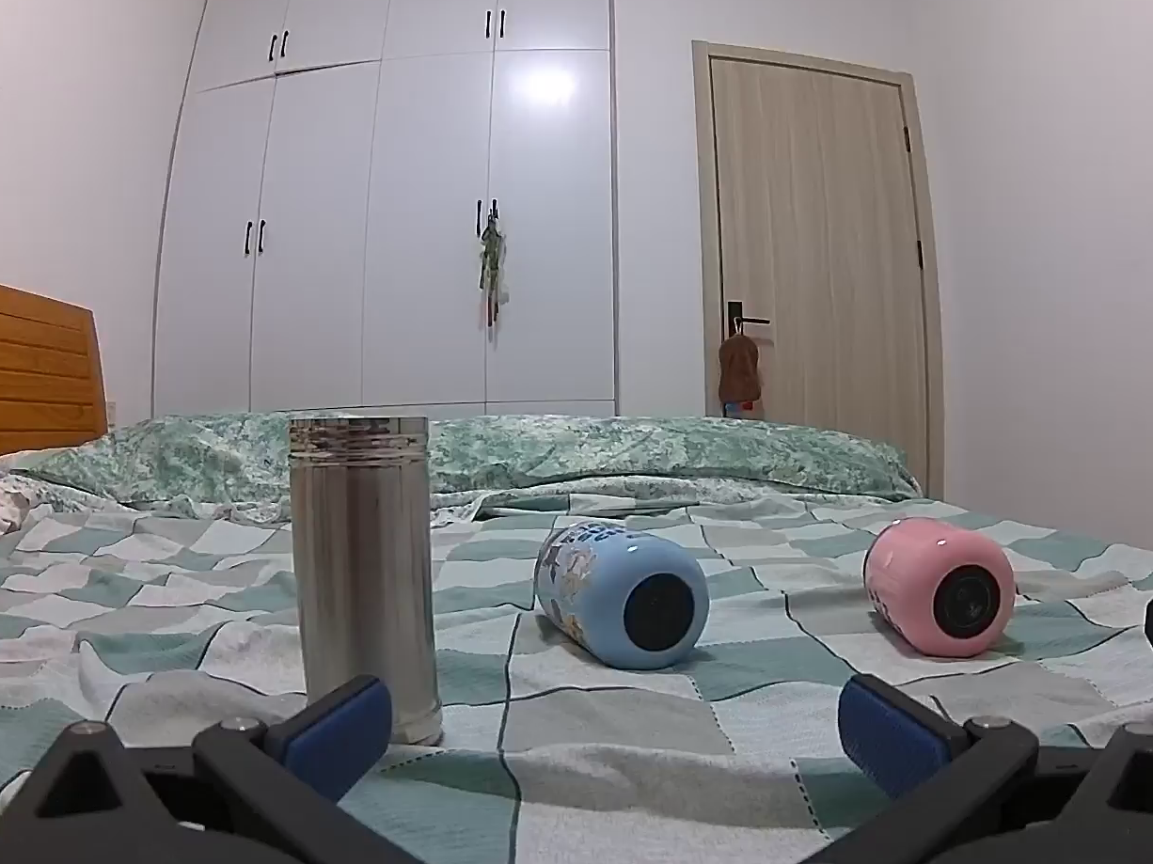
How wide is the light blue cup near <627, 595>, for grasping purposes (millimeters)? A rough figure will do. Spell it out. seventy-eight millimetres
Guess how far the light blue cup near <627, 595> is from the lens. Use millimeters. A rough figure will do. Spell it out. three hundred ninety-seven millimetres
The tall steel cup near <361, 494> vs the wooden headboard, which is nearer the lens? the tall steel cup
